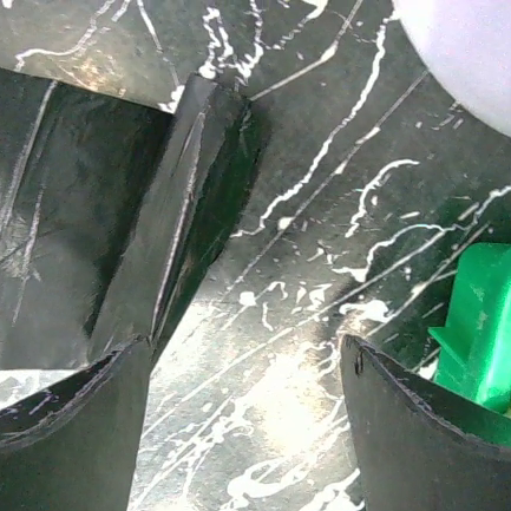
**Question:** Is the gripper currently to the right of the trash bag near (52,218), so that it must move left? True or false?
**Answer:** True.

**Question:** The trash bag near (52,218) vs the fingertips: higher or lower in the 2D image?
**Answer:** Higher.

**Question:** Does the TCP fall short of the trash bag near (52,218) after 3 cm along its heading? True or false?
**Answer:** True.

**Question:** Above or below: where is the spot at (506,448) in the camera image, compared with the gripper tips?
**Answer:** Below.

